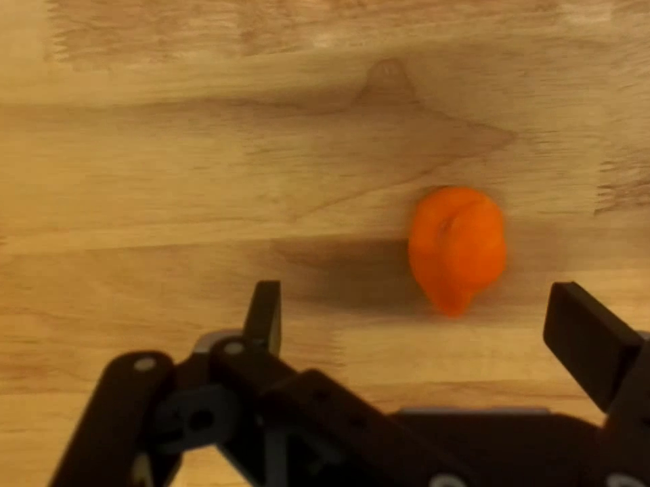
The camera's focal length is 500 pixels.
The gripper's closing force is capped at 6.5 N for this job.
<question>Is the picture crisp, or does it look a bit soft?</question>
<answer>The picture looks a bit soft, with fine details blurred.</answer>
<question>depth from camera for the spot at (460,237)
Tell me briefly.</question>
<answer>About 17.6 centimeters.</answer>
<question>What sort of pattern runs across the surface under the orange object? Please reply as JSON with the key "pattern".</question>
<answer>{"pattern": "wood grain with darker streaks"}</answer>
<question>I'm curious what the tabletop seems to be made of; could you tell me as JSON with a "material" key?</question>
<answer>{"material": "wood"}</answer>
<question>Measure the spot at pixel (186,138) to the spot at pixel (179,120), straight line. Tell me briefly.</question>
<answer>Somewhere around 0.8 centimeters.</answer>
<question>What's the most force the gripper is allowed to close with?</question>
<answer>6.5 N</answer>
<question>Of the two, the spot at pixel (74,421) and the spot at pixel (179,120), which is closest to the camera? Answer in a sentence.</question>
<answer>It looks like the spot at pixel (179,120) is nearer.</answer>
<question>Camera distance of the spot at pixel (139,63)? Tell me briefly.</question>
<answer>Maybe 20.6 centimeters.</answer>
